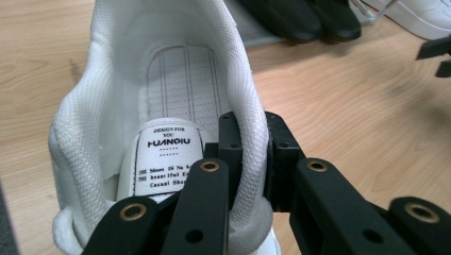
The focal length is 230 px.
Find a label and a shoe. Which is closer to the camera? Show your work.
Label: pixel (169, 147), depth ≈ 12.1 cm
Shoe: pixel (166, 78), depth ≈ 17.2 cm
Depths: 12.1 < 17.2
Closer to the camera: label
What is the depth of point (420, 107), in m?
0.395
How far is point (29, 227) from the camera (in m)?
0.162
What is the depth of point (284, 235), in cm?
21.8
